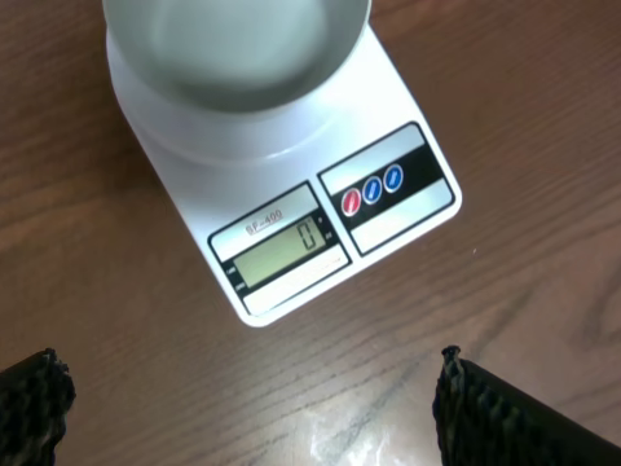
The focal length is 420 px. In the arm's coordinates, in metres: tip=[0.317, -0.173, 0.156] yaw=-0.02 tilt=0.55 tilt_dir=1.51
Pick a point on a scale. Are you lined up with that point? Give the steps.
Scale: at (333, 187)
Spot straight below the gripper: (249, 316)
Gap right in the image ≈ 0.048 m
Gap up in the image ≈ 0.075 m
Image right, in the arm's axes = (cos(yaw), sin(yaw)) = (cos(-0.02), sin(-0.02)) = (1.000, -0.020)
Image up, in the arm's axes = (-sin(yaw), cos(yaw)) = (0.020, 1.000)
Move = gap right × image right + gap up × image up = 0.048 × (1.000, -0.020) + 0.075 × (0.020, 1.000) = (0.050, 0.074) m
Goal = tip + move = (0.317, -0.173) + (0.050, 0.074) = (0.367, -0.099) m
Distance to move = √(0.050² + 0.074²) = 0.089 m
Lined up (within 0.02 m)? 0.089 ≥ 0.02, so no
